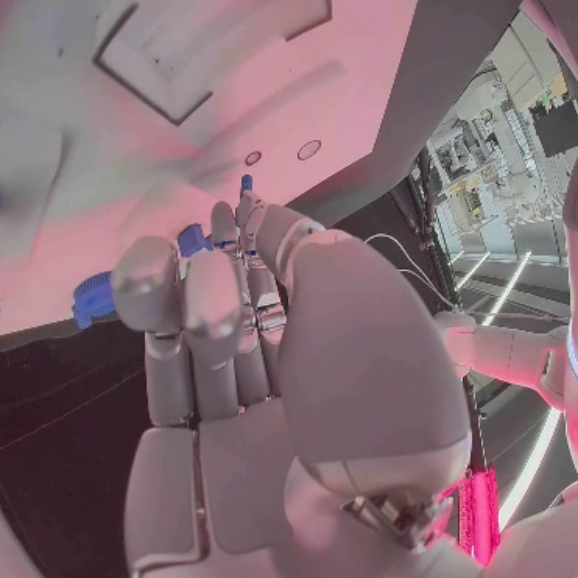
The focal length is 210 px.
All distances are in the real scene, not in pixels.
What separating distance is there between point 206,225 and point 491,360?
0.54 meters

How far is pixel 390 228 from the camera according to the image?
2.079 ft

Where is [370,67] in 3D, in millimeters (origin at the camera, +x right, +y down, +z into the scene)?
(52, -118, 102)

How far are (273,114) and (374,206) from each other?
24.42 inches

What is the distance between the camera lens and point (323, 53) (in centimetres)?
8.1

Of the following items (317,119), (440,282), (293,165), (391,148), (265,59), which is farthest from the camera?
(440,282)

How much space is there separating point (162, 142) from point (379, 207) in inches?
26.66

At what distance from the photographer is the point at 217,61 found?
0.05 meters

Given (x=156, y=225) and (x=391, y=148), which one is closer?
(x=156, y=225)

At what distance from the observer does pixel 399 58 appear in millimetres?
99

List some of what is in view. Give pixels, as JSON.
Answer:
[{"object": "small blue peg", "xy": [245, 183]}]

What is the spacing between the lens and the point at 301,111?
0.381ft

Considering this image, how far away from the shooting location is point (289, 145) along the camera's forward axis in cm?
14.5

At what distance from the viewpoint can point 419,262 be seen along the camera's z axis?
0.62 metres

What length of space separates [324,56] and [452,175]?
3.68m

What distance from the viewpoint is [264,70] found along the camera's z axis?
0.08 metres

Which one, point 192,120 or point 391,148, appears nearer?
point 192,120

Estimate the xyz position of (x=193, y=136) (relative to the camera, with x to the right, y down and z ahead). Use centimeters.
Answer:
(-5.2, -6.4, 9.5)
